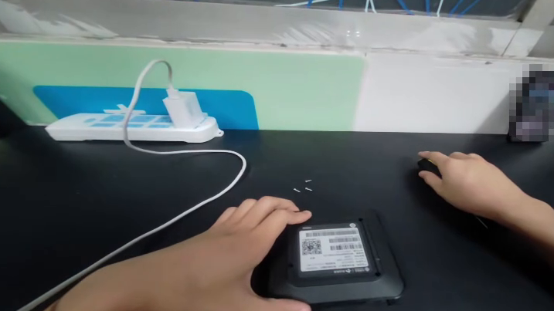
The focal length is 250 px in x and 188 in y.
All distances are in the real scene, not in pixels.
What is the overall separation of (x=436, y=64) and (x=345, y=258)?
1.364ft

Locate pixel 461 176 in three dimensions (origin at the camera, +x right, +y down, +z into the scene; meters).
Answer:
(0.199, 0.029, 0.231)

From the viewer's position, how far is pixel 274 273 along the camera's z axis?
19.9cm

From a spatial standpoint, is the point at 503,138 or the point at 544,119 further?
the point at 503,138

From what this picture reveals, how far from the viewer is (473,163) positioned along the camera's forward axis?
239 millimetres

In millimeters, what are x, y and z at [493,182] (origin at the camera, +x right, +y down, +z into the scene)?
(220, 36, 212)

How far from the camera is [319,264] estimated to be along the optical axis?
0.199 m

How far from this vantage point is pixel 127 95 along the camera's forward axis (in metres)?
0.483

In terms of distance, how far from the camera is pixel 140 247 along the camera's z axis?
0.251 meters

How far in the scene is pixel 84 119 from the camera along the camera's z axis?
0.477 meters

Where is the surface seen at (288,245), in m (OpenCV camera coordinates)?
(0.011, 0.108, 0.219)

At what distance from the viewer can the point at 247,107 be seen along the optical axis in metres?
0.459

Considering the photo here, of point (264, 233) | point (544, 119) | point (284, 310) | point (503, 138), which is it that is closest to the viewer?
point (284, 310)

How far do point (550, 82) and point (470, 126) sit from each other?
14.6 cm

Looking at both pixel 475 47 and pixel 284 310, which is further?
pixel 475 47

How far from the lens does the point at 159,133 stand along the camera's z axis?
427 mm

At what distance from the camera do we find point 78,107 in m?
0.492

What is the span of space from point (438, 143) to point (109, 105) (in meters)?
0.604

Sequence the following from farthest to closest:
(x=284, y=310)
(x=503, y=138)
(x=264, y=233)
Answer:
(x=503, y=138)
(x=264, y=233)
(x=284, y=310)

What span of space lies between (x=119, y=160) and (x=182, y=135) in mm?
112

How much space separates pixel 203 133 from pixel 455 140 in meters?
0.467

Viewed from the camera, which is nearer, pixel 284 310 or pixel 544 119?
pixel 284 310

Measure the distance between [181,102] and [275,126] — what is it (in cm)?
16.3
